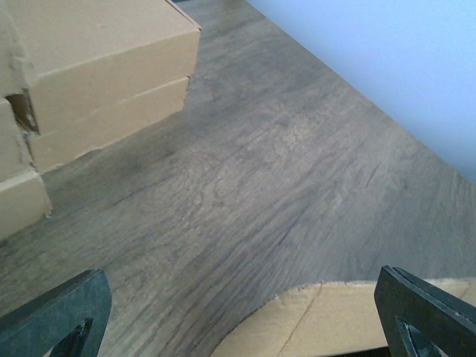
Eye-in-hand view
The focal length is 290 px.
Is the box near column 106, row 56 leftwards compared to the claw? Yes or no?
yes
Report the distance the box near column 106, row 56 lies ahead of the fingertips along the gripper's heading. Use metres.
0.176
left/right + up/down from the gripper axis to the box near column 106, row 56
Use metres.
left: 0.107 and up: 0.065
